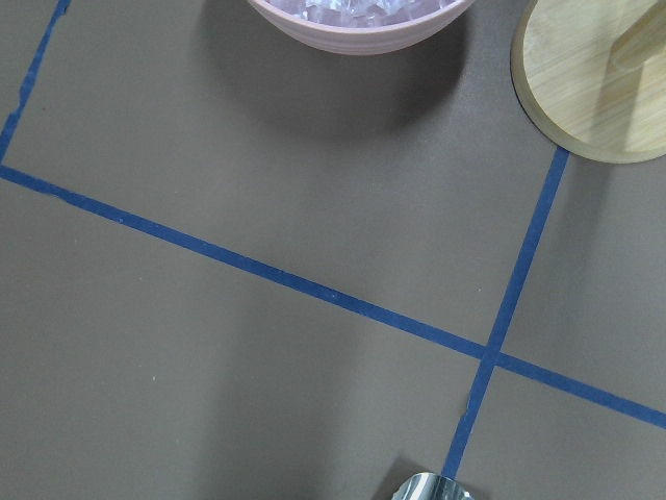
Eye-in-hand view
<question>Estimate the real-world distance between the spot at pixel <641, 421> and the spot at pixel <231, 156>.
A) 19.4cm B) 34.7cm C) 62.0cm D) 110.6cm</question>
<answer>B</answer>
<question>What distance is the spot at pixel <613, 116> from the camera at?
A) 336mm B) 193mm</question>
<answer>A</answer>
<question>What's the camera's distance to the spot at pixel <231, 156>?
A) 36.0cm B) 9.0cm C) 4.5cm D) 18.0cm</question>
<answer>A</answer>
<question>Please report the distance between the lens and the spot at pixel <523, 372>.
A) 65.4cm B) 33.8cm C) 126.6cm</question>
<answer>B</answer>
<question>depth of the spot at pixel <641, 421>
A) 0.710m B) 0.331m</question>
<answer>B</answer>
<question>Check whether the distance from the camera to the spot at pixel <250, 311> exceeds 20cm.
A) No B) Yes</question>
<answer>B</answer>
